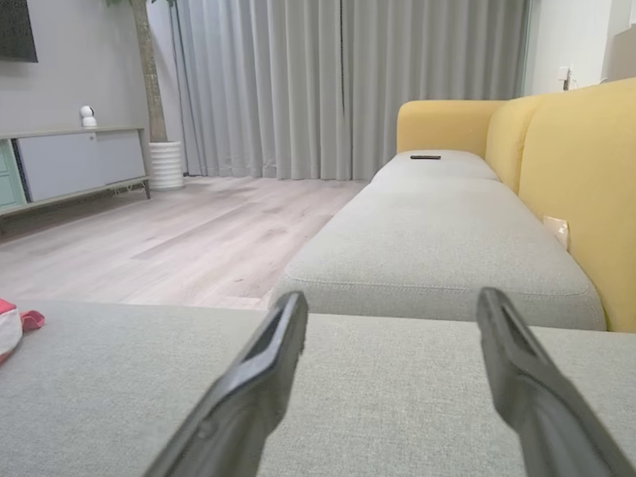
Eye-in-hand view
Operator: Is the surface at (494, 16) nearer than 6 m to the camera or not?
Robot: Yes.
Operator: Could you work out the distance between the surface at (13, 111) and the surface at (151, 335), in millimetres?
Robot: 2820 mm.
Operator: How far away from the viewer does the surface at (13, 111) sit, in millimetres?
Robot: 2685 mm.
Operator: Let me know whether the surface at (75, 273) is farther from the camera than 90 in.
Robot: No.
